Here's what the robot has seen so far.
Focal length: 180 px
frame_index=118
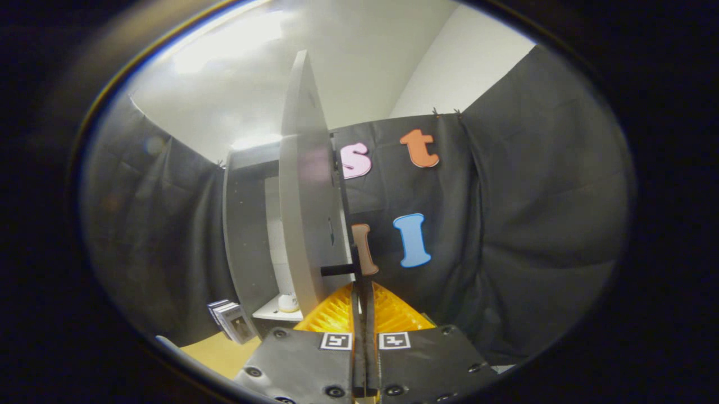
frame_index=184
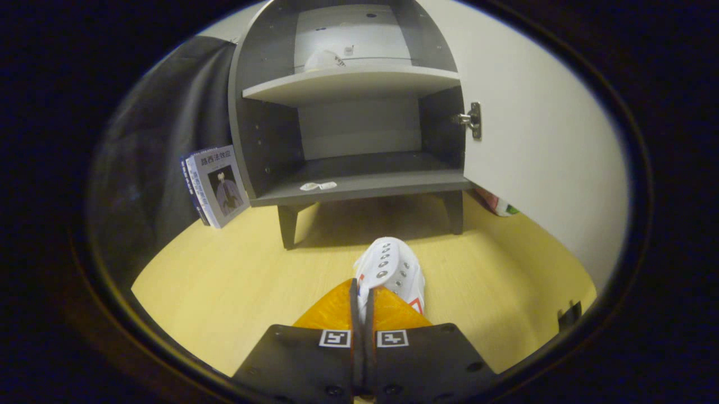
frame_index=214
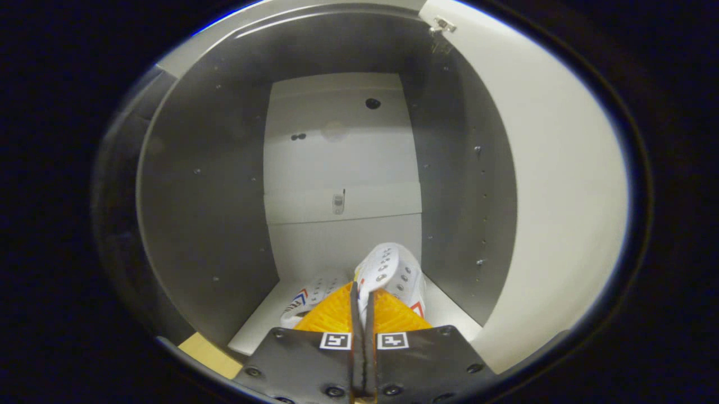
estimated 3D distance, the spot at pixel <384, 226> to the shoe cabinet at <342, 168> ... 16.3 cm
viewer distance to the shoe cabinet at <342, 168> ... 36.9 cm
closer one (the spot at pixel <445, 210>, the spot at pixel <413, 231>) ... the spot at pixel <445, 210>
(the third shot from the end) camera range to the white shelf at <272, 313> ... 43.6 cm
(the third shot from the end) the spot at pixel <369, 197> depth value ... 97.5 cm
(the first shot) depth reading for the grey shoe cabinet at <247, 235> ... 54.1 cm
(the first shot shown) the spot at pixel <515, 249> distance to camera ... 59.9 cm
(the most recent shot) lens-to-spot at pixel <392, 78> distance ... 37.5 cm
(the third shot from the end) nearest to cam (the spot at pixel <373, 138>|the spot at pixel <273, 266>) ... the spot at pixel <273, 266>
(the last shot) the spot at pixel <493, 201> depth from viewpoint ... 16.5 cm
